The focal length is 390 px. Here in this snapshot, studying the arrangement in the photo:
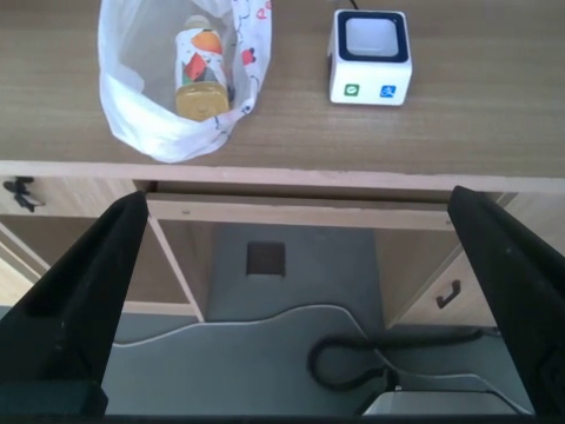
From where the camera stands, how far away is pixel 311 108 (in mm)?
517

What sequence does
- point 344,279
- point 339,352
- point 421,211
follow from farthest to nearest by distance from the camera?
point 344,279
point 339,352
point 421,211

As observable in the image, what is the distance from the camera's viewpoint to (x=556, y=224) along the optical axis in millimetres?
581

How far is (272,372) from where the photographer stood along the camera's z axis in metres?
1.01

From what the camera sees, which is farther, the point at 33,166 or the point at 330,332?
the point at 330,332

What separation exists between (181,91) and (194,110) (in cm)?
2.5

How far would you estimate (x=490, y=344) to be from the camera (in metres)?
1.08

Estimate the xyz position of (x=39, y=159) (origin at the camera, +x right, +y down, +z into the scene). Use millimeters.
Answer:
(-292, -63, 450)

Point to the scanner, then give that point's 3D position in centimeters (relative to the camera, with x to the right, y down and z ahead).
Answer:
(370,55), at (10.6, -19.1, 48.8)

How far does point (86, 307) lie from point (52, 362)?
0.01 metres

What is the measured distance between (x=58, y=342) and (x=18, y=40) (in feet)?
2.27

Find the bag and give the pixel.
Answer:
(152,88)

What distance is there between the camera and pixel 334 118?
508 millimetres

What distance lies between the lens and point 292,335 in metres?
1.06

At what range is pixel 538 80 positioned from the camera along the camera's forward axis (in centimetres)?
56.9

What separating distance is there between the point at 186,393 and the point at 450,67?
91.4 centimetres

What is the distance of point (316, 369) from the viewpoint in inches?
40.10

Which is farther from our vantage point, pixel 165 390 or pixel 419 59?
pixel 165 390

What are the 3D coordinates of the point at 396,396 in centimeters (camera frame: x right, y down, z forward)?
(22.9, 37.5, 79.9)
